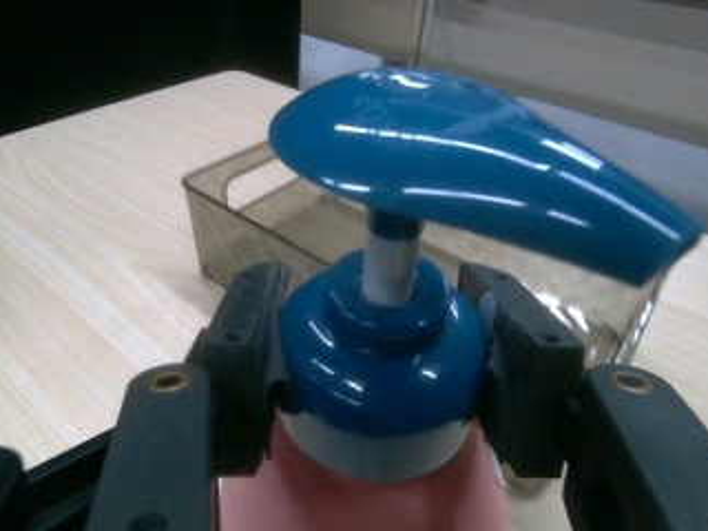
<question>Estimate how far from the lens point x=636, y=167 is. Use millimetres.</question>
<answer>Close to 1933 mm.</answer>
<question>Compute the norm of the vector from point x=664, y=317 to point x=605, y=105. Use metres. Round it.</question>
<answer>Approximately 1.26 m.</answer>
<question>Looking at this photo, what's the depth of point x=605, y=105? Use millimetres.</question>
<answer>It's 1403 mm away.</answer>
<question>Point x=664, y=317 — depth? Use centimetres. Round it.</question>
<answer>Approximately 35 cm.</answer>
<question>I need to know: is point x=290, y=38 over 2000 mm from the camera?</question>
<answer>no</answer>
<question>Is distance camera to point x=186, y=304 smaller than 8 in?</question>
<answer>no</answer>
